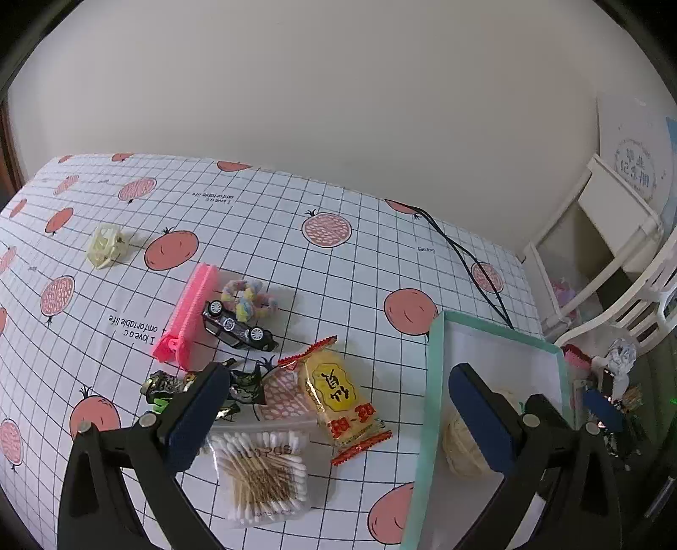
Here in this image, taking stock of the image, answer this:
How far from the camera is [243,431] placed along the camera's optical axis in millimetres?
158

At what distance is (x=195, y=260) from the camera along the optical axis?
260 mm

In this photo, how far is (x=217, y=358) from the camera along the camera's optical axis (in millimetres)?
208

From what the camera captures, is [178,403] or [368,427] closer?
[178,403]

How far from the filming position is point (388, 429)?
20.6cm

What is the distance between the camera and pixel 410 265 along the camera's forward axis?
13.04 inches

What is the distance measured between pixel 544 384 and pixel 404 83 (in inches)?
19.04

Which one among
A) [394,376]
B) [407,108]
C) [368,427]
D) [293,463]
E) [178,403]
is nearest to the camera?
[178,403]

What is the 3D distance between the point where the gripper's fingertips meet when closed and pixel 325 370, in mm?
76

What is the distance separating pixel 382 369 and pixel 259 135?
0.407 meters

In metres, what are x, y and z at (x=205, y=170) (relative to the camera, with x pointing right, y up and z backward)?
(-0.217, 0.198, -0.357)

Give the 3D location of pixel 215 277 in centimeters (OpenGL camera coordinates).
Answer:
(-11.9, 1.3, -23.4)

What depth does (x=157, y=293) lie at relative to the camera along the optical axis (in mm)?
225

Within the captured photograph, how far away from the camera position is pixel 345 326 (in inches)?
10.16

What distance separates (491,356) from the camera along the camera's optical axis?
0.266m

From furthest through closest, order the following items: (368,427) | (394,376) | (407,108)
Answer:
(407,108), (394,376), (368,427)

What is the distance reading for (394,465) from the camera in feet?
0.612

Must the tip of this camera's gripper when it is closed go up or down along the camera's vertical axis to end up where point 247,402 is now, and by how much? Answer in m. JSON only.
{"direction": "down", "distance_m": 0.050}

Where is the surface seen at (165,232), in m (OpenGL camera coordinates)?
(-0.218, 0.074, -0.272)

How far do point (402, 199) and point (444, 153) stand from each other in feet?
0.394

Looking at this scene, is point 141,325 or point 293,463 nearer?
point 293,463

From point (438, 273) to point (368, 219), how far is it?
0.126 meters

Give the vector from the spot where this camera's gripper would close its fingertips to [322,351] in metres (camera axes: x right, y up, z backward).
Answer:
(-0.012, -0.016, -0.084)

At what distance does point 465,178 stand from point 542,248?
0.290m

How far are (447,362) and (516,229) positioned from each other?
40.2 cm

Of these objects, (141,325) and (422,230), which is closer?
(141,325)

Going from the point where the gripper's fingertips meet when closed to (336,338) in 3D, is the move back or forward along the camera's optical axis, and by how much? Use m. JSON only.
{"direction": "forward", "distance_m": 0.097}
